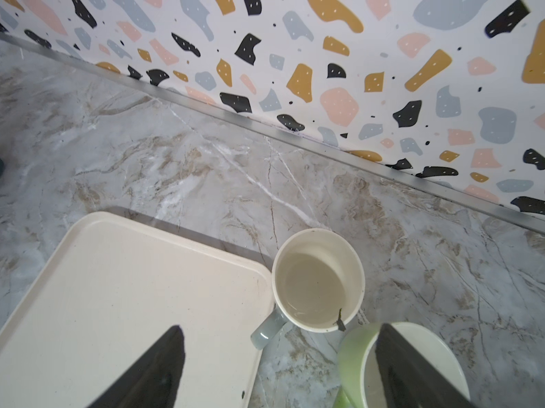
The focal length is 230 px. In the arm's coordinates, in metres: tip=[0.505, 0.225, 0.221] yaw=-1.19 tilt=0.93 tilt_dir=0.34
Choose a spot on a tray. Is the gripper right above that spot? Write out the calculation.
Tray: pixel (116, 286)
Where the gripper would land: (275, 334)
Gap right in the picture ~ -0.188 m
Gap up in the picture ~ 0.046 m
Picture right, in the arm's axes = (cos(yaw), sin(yaw)) = (cos(-1.19), sin(-1.19)) = (0.372, -0.928)
Picture up, in the arm's axes = (-sin(yaw), cos(yaw)) = (0.928, 0.372)
Move = gap right * picture right + gap up * picture up = -0.188 * (0.372, -0.928) + 0.046 * (0.928, 0.372) = (-0.027, 0.192) m
New position = tip + move = (0.505, 0.225) + (-0.027, 0.192) = (0.478, 0.417) m
Length of the move = sqrt((-0.027)**2 + 0.192**2) = 0.194 m
Lined up (within 0.02 m)? 0.194 >= 0.02, so no
